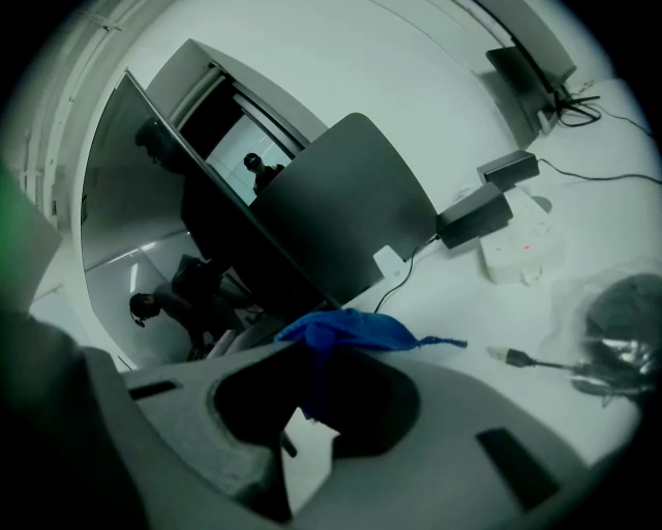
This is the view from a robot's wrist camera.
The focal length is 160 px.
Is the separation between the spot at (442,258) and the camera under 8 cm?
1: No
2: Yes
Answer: 1
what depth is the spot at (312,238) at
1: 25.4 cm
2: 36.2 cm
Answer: 1
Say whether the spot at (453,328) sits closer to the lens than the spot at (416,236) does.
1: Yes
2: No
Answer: 1
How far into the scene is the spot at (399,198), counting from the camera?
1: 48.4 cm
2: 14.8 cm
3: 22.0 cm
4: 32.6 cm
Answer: 3
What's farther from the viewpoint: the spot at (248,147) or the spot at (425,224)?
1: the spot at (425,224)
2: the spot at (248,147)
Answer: 2
